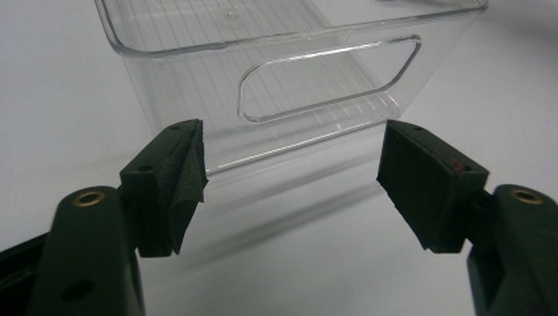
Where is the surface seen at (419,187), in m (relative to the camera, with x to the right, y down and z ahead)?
(0.043, 0.009, 0.087)

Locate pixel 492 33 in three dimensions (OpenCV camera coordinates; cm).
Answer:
(21.0, -12.3, 27.9)

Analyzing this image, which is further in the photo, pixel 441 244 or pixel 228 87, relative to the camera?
pixel 228 87

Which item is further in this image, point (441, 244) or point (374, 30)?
point (374, 30)

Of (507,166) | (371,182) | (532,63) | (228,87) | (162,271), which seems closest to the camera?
(228,87)

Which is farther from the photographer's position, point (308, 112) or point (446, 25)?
point (308, 112)

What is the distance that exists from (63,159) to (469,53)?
31.3cm

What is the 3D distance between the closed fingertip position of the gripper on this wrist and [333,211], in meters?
0.060

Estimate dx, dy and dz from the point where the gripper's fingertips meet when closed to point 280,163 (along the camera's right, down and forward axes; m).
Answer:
(-0.004, 0.008, 0.054)

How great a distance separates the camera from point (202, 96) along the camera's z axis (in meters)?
0.100

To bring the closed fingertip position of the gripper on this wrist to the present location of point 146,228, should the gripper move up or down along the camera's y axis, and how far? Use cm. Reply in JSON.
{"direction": "down", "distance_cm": 2.4}

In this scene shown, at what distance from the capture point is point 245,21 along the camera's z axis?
22.4cm

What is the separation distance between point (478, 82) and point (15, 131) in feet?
1.033

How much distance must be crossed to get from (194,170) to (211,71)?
1.27 inches

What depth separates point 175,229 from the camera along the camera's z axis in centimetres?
8.2

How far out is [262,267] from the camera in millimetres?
131

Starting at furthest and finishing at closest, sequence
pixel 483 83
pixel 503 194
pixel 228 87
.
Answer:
pixel 483 83 > pixel 228 87 > pixel 503 194

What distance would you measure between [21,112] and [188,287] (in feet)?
0.434

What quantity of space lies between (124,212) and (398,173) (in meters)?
0.084

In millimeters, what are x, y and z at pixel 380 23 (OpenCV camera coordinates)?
(39, -51, 108)

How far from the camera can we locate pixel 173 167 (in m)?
0.079

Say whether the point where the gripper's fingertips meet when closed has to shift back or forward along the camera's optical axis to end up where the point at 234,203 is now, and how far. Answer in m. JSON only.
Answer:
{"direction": "forward", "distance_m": 0.038}

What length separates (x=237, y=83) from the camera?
0.102 meters

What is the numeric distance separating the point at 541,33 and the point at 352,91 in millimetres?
255

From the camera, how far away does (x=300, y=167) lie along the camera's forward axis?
162 millimetres

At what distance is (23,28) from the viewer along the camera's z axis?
186 mm

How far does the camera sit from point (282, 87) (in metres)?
0.190
